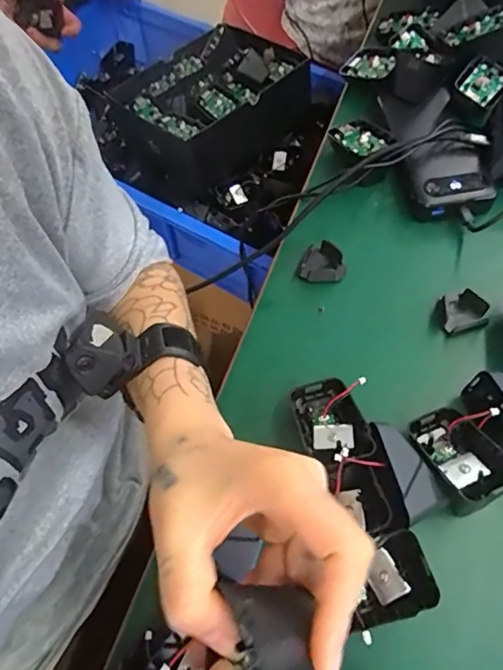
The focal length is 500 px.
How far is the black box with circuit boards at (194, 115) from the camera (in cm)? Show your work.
Edge pixels: (100, 149), (310, 65)
Actual span ≈ 34.6 cm
Span in the image = √((310 − 100)² + (149 − 65)²) = 226 px
Distance = focal length × actual span / span in the image = 500 × 34.6 / 226 = 76.5 cm
